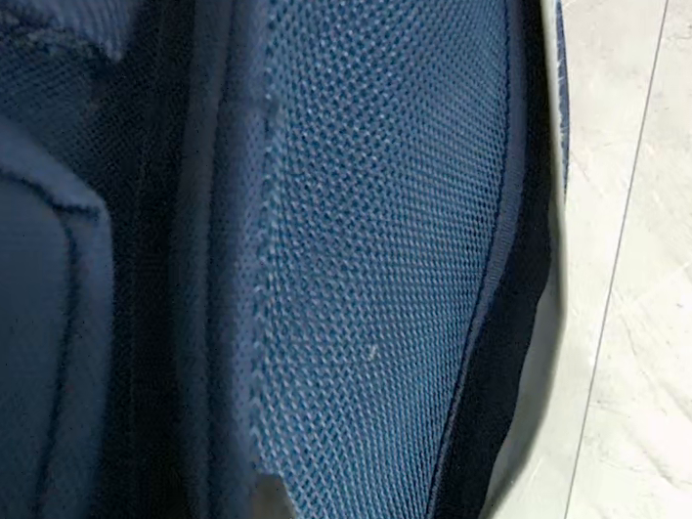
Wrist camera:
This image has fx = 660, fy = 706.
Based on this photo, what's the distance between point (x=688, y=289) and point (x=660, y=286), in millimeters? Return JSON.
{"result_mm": 21}
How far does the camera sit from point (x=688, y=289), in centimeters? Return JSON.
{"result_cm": 65.5}
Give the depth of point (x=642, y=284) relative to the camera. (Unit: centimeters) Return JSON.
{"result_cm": 66.7}
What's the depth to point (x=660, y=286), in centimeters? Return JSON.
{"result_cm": 66.2}
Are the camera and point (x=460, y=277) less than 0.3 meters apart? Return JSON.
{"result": true}
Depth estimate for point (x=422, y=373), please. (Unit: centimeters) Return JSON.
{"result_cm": 15.8}
